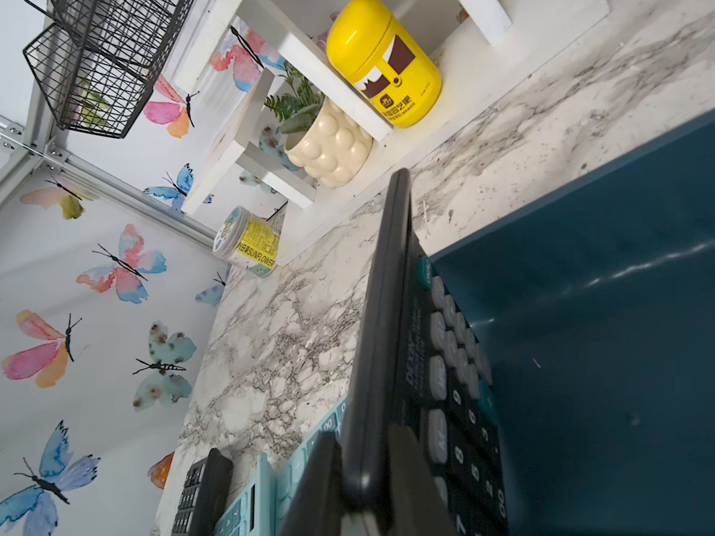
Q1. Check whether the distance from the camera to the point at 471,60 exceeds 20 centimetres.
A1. Yes.

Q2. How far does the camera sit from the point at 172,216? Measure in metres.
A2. Maybe 0.762 metres.

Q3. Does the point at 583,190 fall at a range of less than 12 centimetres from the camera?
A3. No.

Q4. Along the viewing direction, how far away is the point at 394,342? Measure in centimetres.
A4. It's about 10.0 centimetres away.

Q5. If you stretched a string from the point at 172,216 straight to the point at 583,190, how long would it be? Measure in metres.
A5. roughly 0.785 metres

